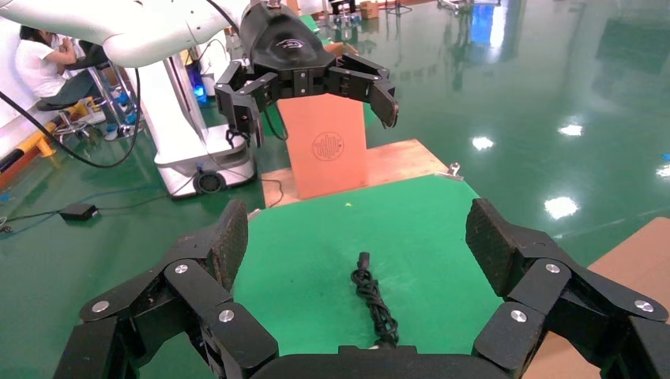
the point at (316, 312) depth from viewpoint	58 cm.
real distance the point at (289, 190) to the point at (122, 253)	87 cm.
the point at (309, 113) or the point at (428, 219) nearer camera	The point at (428, 219).
